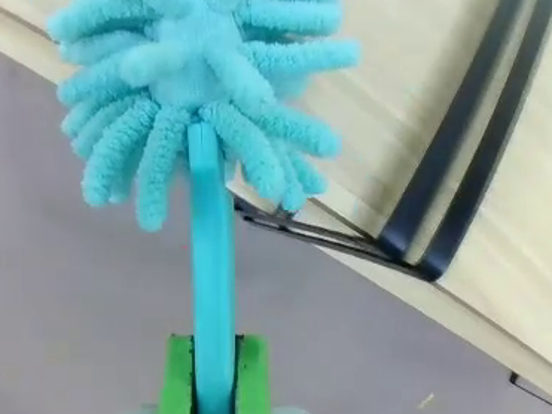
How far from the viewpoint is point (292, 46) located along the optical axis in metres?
0.117

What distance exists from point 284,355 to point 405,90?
1.321 feet

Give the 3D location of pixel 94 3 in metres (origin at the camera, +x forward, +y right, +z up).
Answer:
(0.113, -0.040, 0.047)

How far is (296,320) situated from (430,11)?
0.401 meters

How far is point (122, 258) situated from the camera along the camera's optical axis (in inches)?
20.06

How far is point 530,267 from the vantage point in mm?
216

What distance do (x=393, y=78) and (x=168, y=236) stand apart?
360mm

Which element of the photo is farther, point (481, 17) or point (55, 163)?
point (55, 163)

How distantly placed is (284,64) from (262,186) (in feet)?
0.090

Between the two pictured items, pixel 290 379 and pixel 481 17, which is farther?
pixel 290 379

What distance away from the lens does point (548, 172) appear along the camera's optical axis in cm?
21.6

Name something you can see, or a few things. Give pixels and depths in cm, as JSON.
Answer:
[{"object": "table", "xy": [390, 43], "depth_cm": 19.9}]

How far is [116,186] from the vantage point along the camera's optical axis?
12.7 centimetres

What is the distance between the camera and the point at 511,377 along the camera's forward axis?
0.613m

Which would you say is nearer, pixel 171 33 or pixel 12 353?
pixel 171 33

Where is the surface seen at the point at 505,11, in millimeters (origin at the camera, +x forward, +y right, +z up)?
(195, 94, 78)

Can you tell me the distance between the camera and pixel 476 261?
0.686 ft

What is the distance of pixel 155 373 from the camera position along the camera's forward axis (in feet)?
1.710
